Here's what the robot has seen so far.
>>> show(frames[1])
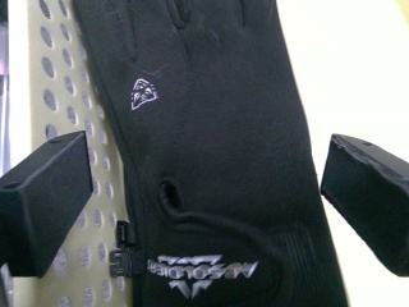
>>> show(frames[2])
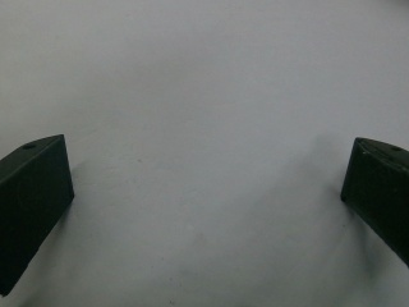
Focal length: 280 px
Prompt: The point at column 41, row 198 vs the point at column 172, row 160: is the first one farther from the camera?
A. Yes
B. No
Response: B. No

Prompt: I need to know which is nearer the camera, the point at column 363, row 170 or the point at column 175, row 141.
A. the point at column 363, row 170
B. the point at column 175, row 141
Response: A. the point at column 363, row 170

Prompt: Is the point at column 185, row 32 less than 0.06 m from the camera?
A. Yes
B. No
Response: B. No

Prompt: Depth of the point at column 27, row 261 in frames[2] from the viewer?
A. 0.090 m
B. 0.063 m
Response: B. 0.063 m

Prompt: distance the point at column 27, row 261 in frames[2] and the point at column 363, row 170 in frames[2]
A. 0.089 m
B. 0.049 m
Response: A. 0.089 m

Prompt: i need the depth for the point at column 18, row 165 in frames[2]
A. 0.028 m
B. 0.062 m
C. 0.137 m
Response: B. 0.062 m

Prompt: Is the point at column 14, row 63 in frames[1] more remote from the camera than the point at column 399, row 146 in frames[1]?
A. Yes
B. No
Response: B. No

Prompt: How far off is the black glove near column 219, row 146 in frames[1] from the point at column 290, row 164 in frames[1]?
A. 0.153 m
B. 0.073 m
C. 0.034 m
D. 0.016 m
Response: C. 0.034 m

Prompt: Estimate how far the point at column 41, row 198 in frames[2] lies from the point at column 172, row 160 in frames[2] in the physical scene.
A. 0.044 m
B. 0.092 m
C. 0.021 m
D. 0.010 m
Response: A. 0.044 m

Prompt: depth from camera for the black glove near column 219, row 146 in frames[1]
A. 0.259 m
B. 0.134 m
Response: B. 0.134 m

